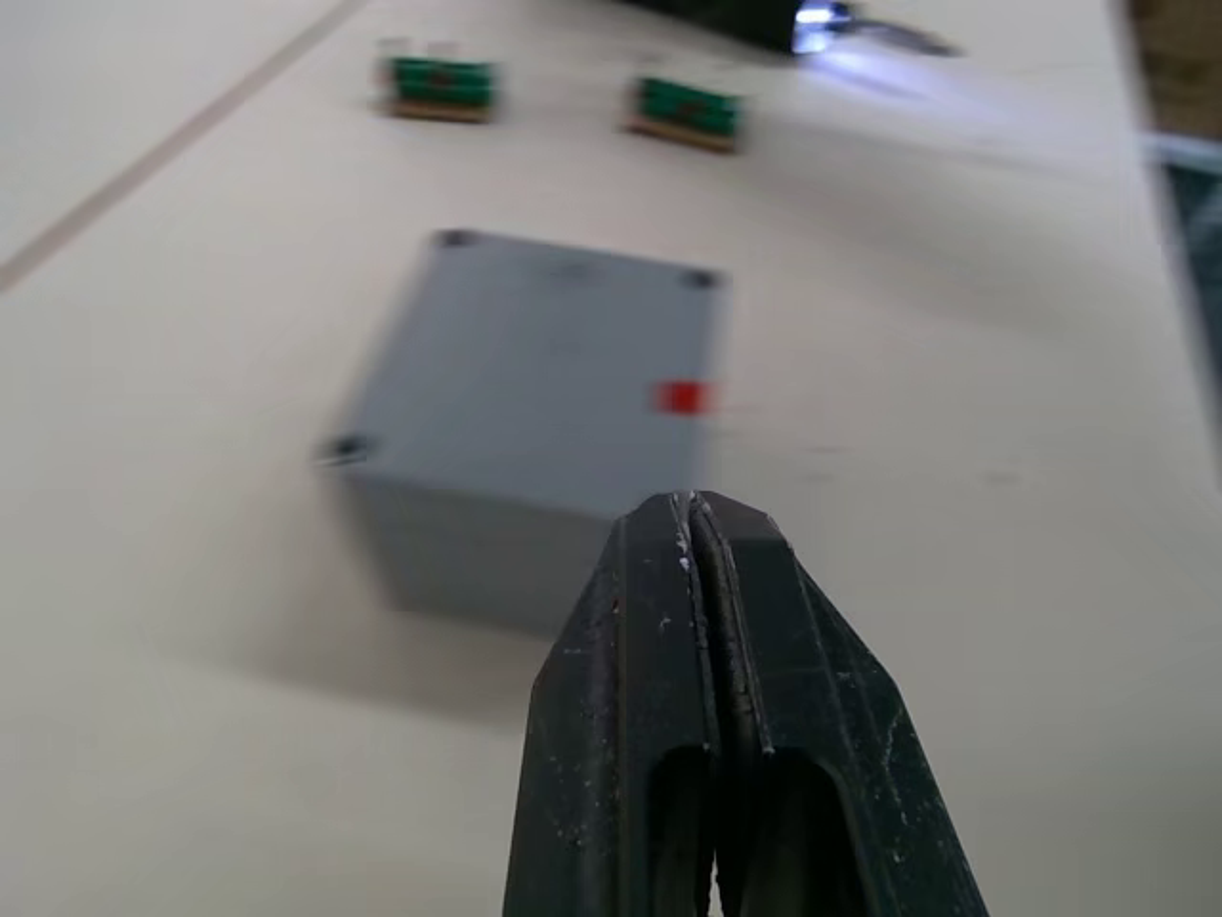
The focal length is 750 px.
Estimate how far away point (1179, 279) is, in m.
0.285
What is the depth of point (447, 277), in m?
0.174
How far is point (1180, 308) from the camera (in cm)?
27.4
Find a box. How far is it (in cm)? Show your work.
Position in the image: (531, 400)
Endpoints: (352, 407), (697, 462)
Apparent size = √((697 - 352)² + (462 - 407)²) = 349 px
Actual size ≈ 6.9 cm
Distance from the camera = focal length · actual size / apparent size = 750 · 6.9 / 349 = 14.8 cm
